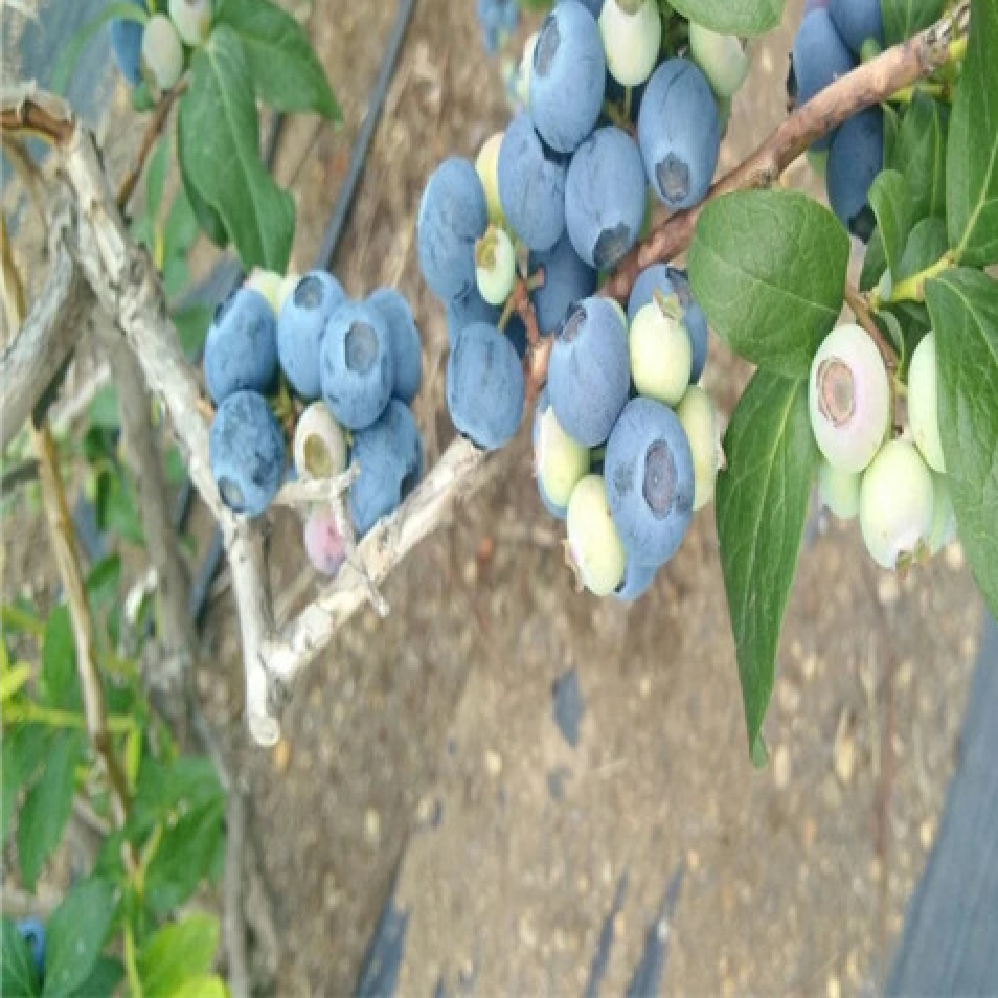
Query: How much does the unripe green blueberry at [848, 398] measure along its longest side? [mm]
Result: 14
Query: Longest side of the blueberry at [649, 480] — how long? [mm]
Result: 16
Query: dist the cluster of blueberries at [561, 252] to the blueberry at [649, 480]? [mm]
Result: 31
